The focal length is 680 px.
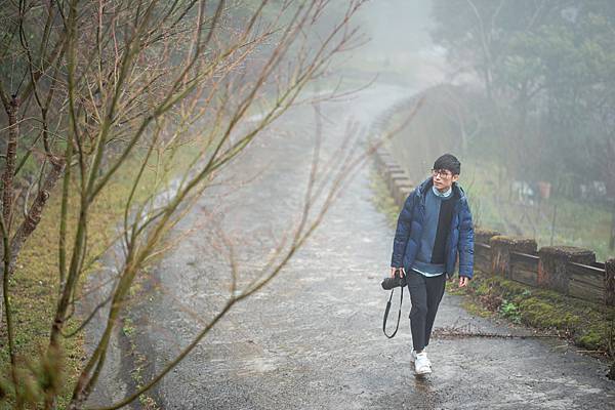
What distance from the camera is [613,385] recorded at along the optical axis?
5148 millimetres

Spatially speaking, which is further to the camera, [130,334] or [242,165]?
[242,165]

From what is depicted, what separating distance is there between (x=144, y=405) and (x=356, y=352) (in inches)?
76.6

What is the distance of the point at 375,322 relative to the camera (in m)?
7.06

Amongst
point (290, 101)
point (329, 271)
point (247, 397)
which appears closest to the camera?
point (290, 101)

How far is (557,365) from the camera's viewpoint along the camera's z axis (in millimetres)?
5633

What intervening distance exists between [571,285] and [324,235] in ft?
16.1

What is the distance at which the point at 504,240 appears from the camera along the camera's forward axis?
25.2 feet

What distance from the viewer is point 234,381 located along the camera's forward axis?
5.59 meters

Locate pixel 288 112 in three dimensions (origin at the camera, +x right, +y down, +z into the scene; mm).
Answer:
(-766, -3747, 27516)

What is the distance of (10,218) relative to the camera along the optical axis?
4039mm

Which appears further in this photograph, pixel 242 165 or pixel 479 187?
pixel 479 187

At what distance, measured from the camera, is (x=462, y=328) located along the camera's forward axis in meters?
6.71

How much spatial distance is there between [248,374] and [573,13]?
3016cm

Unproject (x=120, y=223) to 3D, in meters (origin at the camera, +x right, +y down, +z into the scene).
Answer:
(-2.99, 0.30, 10.91)

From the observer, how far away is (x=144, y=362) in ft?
20.2

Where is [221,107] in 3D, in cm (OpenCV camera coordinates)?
(-40, -46, 320)

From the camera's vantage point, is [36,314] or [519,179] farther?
[519,179]

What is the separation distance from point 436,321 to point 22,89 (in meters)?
7.36

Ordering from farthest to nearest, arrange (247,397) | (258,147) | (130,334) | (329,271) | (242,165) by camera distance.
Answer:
(258,147)
(242,165)
(329,271)
(130,334)
(247,397)

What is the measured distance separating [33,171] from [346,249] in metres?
5.93

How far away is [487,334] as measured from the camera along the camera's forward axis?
6.50 m

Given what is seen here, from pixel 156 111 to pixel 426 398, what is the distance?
3219 millimetres
